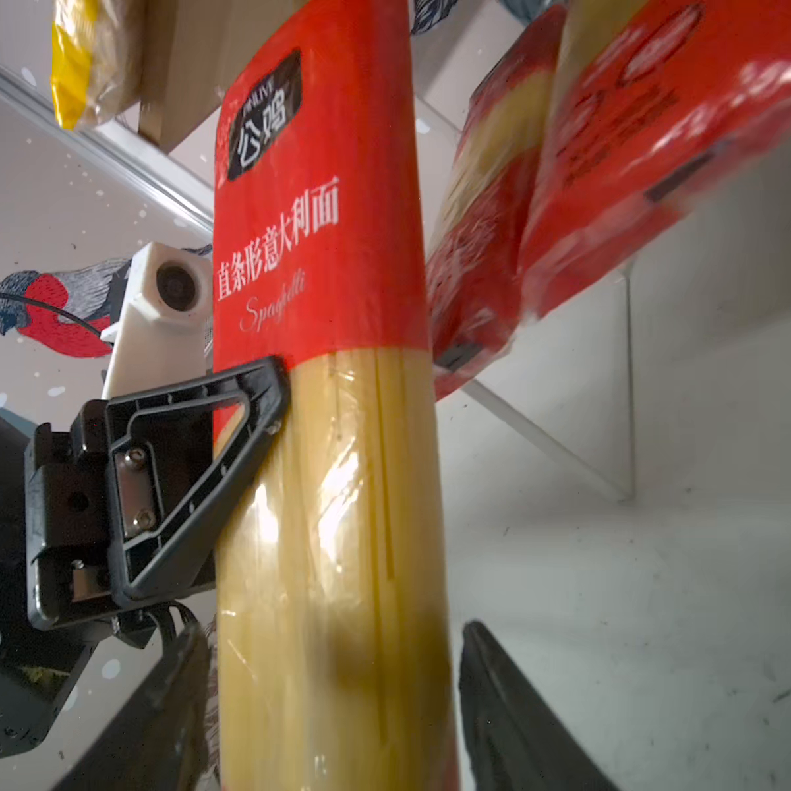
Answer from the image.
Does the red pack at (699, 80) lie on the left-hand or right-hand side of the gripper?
right

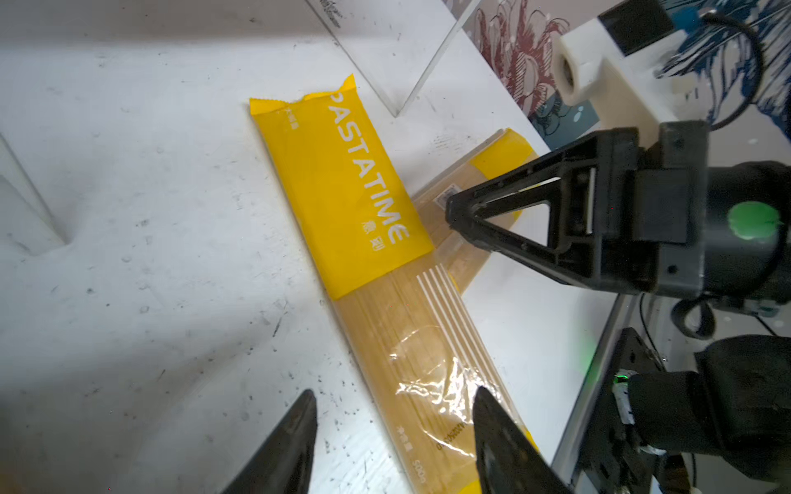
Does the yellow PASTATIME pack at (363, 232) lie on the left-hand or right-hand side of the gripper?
left

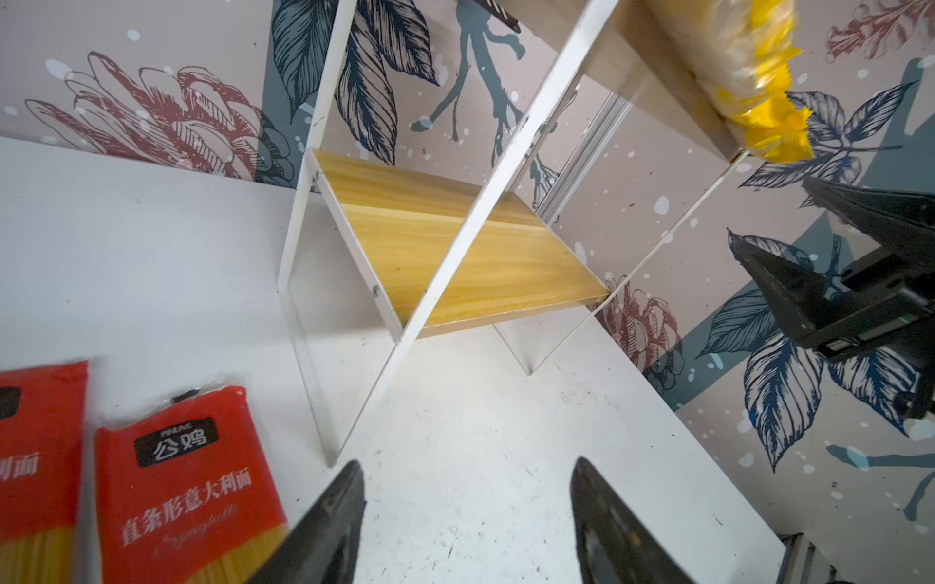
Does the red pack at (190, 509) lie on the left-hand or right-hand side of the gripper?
left

